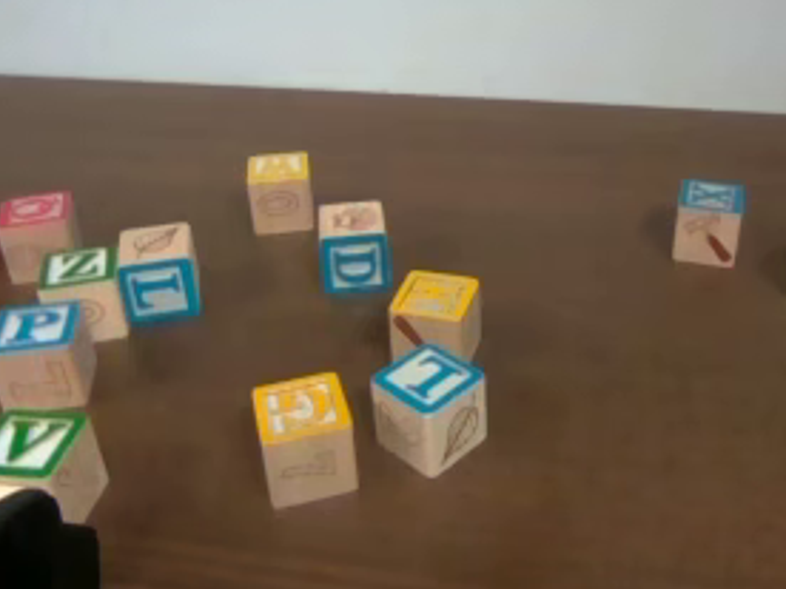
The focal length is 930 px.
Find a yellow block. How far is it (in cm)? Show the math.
Location: (297, 408)
Endpoints: (258, 417), (341, 399)
Size in pixels = √((341 - 258)² + (417 - 399)²) = 85 px
Physical size ≈ 2.8 cm
Distance from the camera = focal length × physical size / size in pixels = 930 × 2.8 / 85 = 30.6 cm
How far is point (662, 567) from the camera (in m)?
0.301
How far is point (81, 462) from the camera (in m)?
0.310
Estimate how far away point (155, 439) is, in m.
0.349
